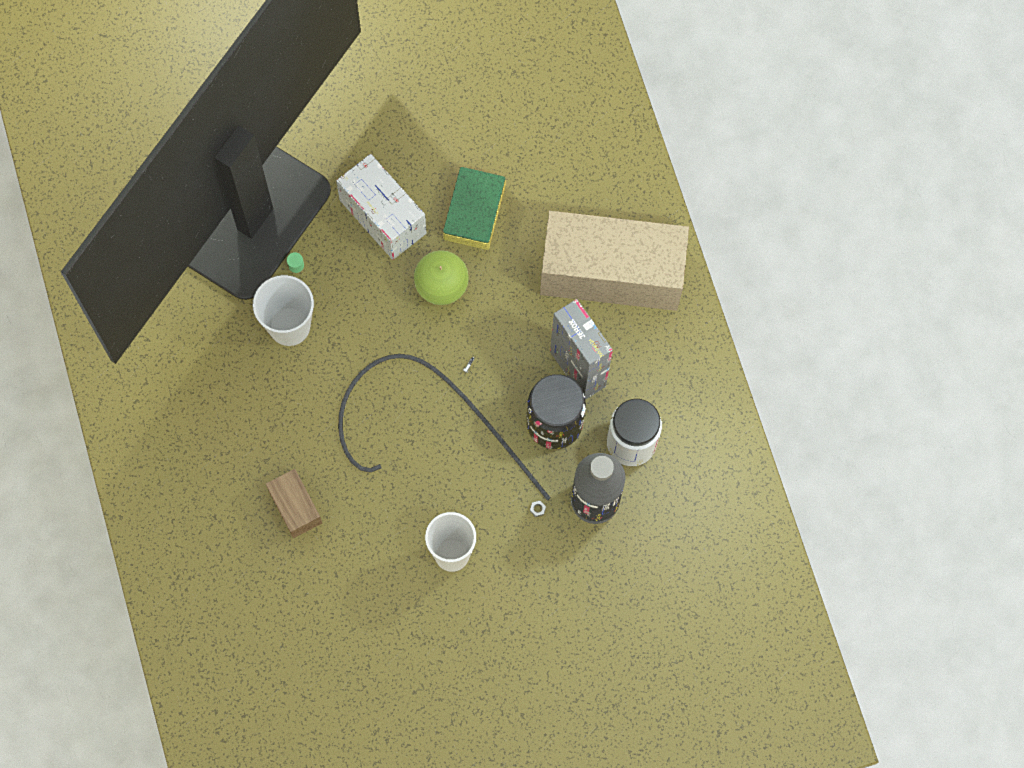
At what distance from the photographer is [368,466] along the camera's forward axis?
3.024 m

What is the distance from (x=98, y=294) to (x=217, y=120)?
270 millimetres

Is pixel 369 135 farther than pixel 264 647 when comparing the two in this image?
Yes

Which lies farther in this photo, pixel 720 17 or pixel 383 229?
pixel 720 17

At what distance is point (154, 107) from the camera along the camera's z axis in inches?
124.93

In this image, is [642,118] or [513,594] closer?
[513,594]

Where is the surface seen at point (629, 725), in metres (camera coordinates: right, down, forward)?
(0.158, 0.460, 2.926)

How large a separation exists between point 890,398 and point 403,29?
1116 mm

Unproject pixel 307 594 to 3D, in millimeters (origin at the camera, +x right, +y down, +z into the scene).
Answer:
(-280, 288, 2972)

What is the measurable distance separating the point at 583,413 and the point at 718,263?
941 millimetres

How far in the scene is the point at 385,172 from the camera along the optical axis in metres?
3.064

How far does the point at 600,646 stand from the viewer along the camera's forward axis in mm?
2956

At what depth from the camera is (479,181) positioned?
311.0 cm

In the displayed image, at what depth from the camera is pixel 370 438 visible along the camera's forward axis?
9.958 ft

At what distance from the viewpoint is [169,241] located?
2883 mm

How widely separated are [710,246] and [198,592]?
126.7cm

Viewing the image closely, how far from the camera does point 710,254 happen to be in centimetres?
381.7
